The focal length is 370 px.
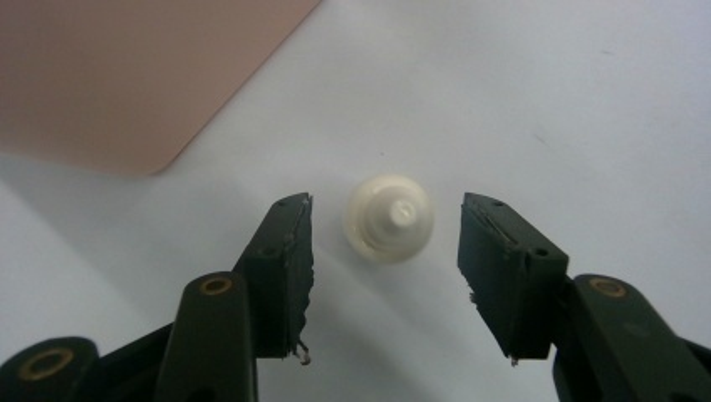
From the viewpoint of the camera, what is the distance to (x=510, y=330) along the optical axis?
0.075 metres

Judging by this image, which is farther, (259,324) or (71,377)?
(259,324)

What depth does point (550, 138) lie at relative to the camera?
17.2 cm

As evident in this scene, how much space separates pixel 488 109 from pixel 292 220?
0.413 feet

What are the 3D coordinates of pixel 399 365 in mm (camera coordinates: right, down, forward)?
(21, 75, 166)

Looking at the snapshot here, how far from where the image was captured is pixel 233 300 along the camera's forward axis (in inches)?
2.52

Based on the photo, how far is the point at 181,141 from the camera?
164 millimetres

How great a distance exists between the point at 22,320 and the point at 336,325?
14.7 cm

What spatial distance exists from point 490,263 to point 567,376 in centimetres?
2.7

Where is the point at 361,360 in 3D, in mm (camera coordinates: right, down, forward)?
(3, 73, 166)

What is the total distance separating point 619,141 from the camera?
172mm

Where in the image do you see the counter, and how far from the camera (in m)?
(544, 101), 0.173 m

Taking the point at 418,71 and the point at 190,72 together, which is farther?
the point at 418,71

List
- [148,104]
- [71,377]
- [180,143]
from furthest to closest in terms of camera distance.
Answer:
[180,143] → [148,104] → [71,377]

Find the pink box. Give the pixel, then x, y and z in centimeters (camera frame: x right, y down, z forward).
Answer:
[126,76], at (-7.0, -3.8, 11.1)

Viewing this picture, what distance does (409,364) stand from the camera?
16.5cm

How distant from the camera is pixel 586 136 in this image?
17.2 cm

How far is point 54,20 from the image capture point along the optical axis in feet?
0.272
